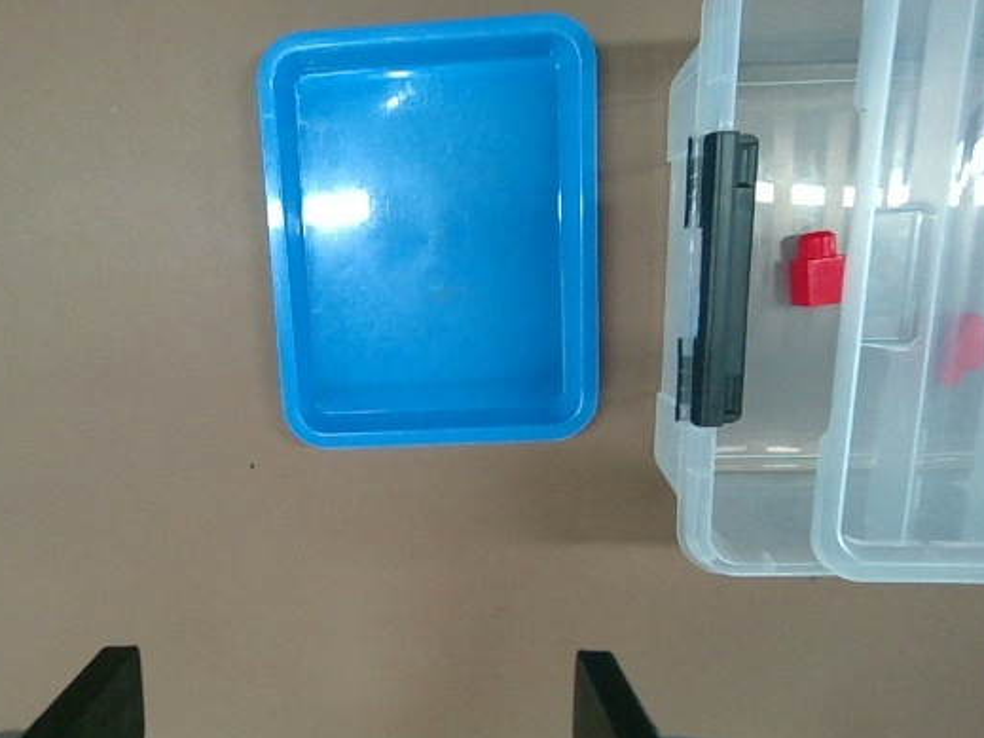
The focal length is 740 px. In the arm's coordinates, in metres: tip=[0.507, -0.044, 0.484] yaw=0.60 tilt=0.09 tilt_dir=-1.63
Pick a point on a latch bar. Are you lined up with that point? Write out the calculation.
Latch bar: at (719, 276)
Going straight down, the gripper lands at: (423, 397)
Gap right in the image ≈ 0.188 m
Gap up in the image ≈ 0.097 m
Image right, in the arm's axes = (cos(yaw), sin(yaw)) = (cos(0.60), sin(0.60)) = (0.825, 0.565)
Image up, in the arm's axes = (-sin(yaw), cos(yaw)) = (-0.565, 0.825)
Move = gap right * image right + gap up * image up = 0.188 * (0.825, 0.565) + 0.097 * (-0.565, 0.825) = (0.100, 0.186) m
Target = tip + move = (0.507, -0.044) + (0.100, 0.186) = (0.607, 0.142) m
Length of the move = sqrt(0.100^2 + 0.186^2) = 0.211 m
Lined up (within 0.02 m)? 0.211 >= 0.02, so no
